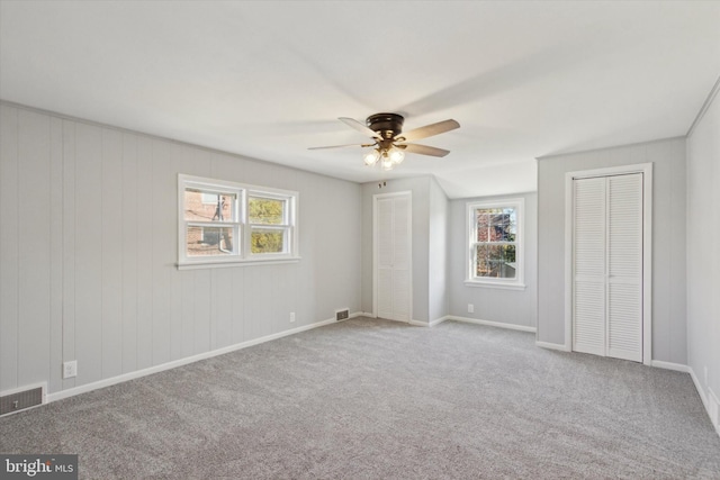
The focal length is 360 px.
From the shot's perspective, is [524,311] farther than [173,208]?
Yes

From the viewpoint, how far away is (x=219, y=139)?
12.3 ft

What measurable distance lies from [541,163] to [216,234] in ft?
13.2

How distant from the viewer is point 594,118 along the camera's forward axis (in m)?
3.08

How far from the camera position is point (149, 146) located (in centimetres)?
359

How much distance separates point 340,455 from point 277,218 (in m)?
3.38

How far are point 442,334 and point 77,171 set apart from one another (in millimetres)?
4535

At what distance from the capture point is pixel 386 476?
205 centimetres

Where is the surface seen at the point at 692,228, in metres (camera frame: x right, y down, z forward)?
(3.07, -0.10, 3.34)

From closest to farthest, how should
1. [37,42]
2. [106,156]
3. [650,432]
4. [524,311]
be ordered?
[37,42] → [650,432] → [106,156] → [524,311]

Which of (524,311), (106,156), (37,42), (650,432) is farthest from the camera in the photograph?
(524,311)

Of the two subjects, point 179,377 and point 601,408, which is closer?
point 601,408

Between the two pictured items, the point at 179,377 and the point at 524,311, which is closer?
the point at 179,377

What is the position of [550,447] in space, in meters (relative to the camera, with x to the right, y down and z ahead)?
(1.22, 1.34, 2.31)

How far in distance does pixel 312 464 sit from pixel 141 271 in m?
2.53

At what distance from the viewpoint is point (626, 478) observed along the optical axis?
2.02 m

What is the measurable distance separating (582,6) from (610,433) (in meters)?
2.64

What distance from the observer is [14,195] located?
2789mm

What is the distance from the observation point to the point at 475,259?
6031mm

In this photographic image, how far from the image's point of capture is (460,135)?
3.55 metres

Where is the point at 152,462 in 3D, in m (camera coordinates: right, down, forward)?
(-1.25, 1.34, 2.17)

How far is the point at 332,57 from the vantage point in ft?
6.82

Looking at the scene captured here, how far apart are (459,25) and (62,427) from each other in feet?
11.8
